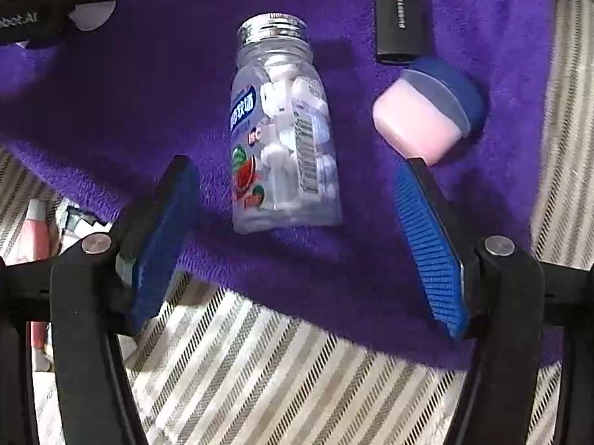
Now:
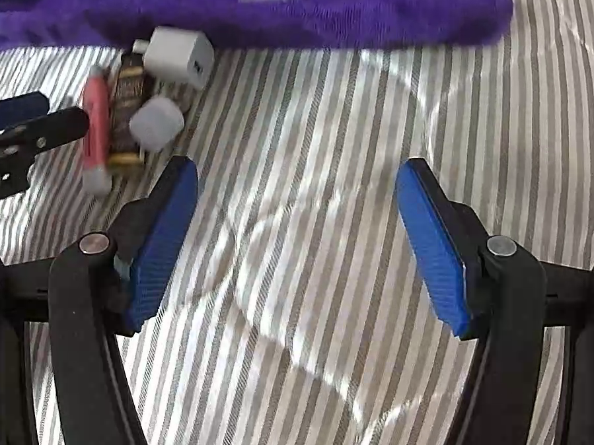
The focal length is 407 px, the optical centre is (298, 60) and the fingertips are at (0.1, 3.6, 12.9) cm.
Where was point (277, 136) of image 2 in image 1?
[253, 398]
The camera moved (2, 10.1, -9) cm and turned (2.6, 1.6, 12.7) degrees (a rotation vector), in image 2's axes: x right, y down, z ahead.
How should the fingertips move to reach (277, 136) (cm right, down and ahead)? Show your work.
Same point in image 1: (253, 398)
Lens distortion: too large to triangulate
Depth by eye: about 20.0 cm
Right of the camera = (x - centre x) * depth / focal length = (277 - 298) * 20.0 / 407 = -1.0 cm
Down from the camera = (y - centre y) * depth / focal length = (136 - 60) * 20.0 / 407 = 3.7 cm
Offset = (right, down, depth) - fingertips = (-1.0, 3.7, 20.0) - (0.1, 3.6, 12.9) = (-1.1, 0.1, 7.1) cm
If I closed now, would that point be between the fingertips? no
